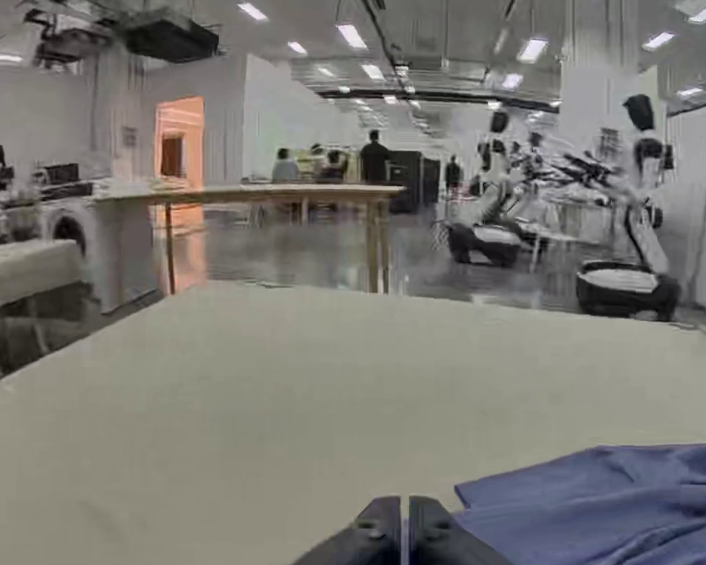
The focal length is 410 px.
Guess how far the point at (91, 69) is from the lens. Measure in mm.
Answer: 5939 millimeters, roughly.
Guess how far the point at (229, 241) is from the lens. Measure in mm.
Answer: 5304 millimeters, roughly.
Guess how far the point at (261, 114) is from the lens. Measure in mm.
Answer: 6910 millimeters, roughly.
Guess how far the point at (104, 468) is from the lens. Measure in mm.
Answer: 427 millimeters, roughly.
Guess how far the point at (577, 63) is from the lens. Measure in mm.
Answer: 4783 millimeters, roughly.
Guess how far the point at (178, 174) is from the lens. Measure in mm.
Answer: 7121 millimeters, roughly.
